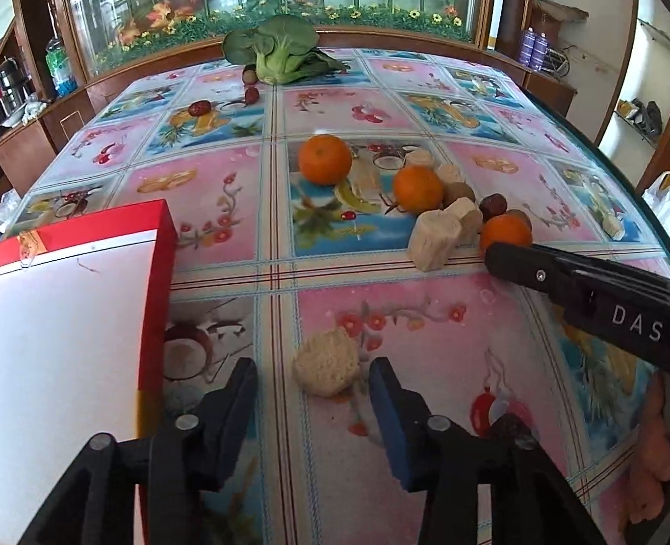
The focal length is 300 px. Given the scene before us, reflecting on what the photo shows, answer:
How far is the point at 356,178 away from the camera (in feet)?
0.693

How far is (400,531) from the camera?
0.274 ft

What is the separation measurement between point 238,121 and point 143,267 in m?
0.197

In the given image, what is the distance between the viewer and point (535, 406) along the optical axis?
0.115 meters

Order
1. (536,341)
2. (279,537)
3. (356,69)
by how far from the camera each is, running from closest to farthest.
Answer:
(279,537) < (536,341) < (356,69)

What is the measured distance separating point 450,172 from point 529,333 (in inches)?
4.86

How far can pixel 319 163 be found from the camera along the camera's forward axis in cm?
18.5

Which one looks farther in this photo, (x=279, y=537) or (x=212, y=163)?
(x=212, y=163)

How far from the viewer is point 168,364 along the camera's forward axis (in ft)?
0.401

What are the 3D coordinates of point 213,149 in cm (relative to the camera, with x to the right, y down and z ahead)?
(-10.6, -11.0, 23.7)

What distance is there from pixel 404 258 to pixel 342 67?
0.340 metres

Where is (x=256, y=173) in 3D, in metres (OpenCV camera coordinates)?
(-0.058, -0.075, 0.213)

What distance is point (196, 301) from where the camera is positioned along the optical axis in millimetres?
145

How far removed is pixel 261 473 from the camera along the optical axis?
0.097 m

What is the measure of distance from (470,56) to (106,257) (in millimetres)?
1546

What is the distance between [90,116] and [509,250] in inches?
61.23

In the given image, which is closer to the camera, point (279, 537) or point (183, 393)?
point (279, 537)

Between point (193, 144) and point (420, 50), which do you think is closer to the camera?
point (193, 144)

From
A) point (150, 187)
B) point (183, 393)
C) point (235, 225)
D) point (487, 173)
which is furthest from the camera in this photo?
point (487, 173)

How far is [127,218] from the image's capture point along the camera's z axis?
15.0 cm

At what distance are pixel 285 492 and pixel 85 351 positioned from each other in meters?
0.122

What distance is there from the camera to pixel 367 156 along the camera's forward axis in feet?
0.758

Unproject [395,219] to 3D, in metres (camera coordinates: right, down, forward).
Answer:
(0.038, -0.034, 0.187)
